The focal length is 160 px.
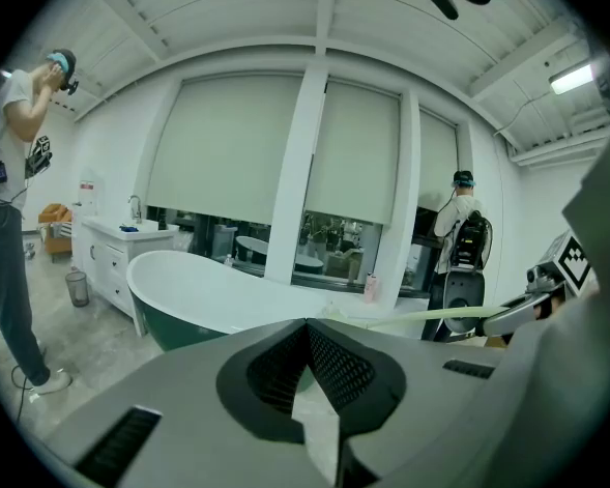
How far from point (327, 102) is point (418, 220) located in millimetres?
1465

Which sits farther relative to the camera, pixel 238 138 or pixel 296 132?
pixel 238 138

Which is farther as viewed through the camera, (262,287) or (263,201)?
(263,201)

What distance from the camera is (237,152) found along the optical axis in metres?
1.205

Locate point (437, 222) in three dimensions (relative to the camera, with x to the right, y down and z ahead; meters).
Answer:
(1.081, -0.170, 1.033)

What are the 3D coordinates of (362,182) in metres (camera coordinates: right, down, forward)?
(0.498, -0.526, 1.236)

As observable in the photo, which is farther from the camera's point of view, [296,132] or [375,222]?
[375,222]

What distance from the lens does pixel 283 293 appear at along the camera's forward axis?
44.08 inches

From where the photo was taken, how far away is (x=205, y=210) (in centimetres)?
126.8

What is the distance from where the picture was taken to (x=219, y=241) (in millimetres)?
1561

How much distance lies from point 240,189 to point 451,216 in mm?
1714

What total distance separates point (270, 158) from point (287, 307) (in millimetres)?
1214

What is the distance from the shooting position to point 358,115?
1.158 meters

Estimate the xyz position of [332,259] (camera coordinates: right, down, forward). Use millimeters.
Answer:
(284, 159, 1567)

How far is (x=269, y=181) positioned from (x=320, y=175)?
429 mm

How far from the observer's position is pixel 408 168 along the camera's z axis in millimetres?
1072

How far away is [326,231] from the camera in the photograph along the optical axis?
1.502m

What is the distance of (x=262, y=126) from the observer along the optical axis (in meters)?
1.175

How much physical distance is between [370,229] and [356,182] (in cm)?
51.3

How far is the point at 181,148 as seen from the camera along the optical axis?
1192mm

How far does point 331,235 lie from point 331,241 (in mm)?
63
